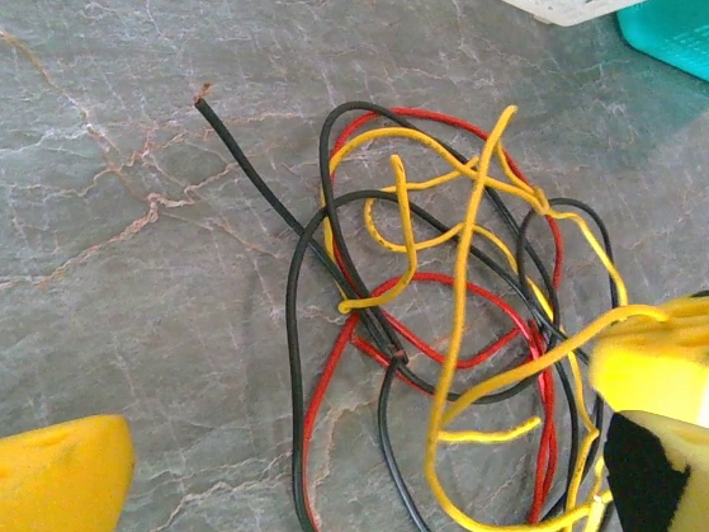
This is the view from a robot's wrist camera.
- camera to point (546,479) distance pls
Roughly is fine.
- 0.22 meters
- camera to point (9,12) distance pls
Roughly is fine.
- 0.15 meters
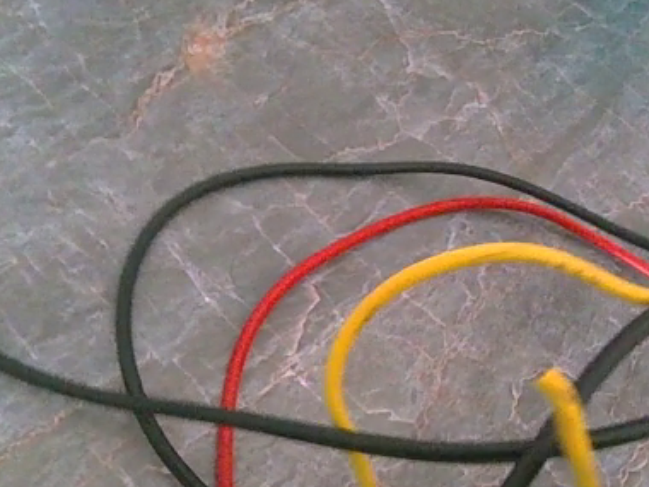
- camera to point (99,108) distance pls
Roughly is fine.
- 0.17 meters
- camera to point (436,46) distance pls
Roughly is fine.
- 0.21 meters
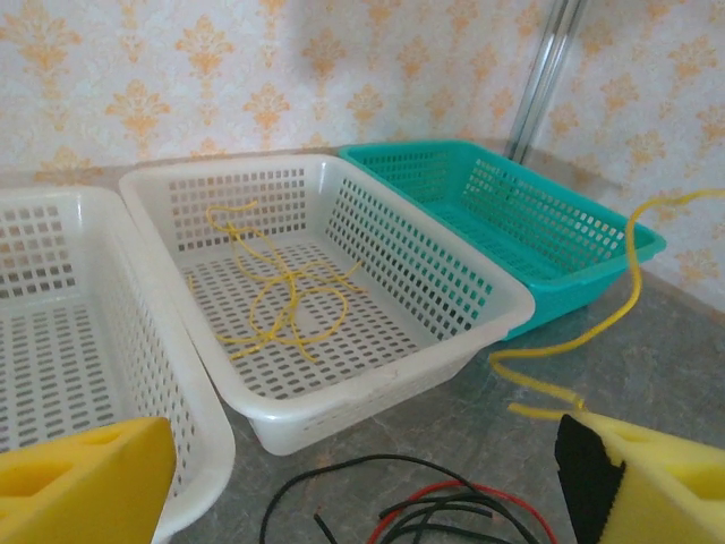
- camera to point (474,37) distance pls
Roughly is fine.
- 0.65 meters
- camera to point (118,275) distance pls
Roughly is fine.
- 0.37 meters
